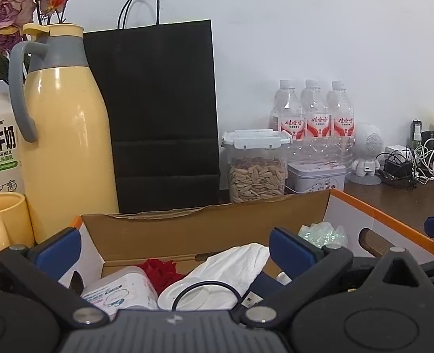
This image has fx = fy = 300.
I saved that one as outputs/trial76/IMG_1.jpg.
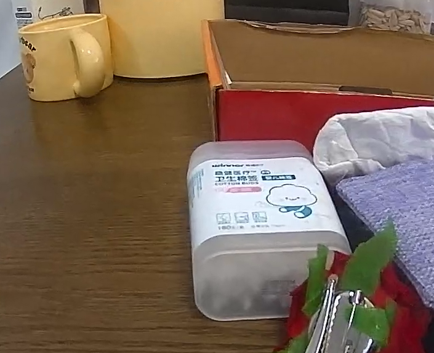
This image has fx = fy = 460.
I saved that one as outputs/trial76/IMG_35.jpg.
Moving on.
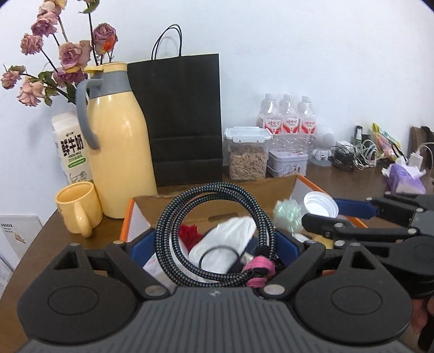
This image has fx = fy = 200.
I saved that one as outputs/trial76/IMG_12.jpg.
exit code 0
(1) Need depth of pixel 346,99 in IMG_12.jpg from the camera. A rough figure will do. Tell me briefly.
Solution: 594mm, roughly.
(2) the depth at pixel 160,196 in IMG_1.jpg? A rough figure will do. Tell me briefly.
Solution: I'd estimate 506mm.
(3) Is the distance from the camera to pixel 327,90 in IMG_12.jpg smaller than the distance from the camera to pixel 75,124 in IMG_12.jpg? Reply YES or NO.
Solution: NO
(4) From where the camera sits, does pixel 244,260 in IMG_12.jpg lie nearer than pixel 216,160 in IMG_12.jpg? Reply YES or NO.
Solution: YES
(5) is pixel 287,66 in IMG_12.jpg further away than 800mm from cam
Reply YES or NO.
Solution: NO
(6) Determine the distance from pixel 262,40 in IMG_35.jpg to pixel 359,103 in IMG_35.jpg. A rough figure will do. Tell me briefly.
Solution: Roughly 227mm in a straight line.
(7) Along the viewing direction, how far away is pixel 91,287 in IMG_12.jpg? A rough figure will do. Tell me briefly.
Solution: 53mm.
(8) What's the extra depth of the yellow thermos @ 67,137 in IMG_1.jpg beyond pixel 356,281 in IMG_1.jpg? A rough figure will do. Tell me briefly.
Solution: Roughly 245mm farther from the camera.
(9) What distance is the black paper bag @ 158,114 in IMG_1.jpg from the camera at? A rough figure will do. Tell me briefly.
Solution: That's 478mm.
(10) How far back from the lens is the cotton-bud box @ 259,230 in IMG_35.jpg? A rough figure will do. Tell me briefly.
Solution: I'd say 173mm.
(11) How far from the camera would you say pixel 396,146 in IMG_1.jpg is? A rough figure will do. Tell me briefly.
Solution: It's about 646mm away.
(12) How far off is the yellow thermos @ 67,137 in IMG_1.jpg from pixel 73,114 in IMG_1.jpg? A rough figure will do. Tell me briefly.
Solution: Around 31mm.
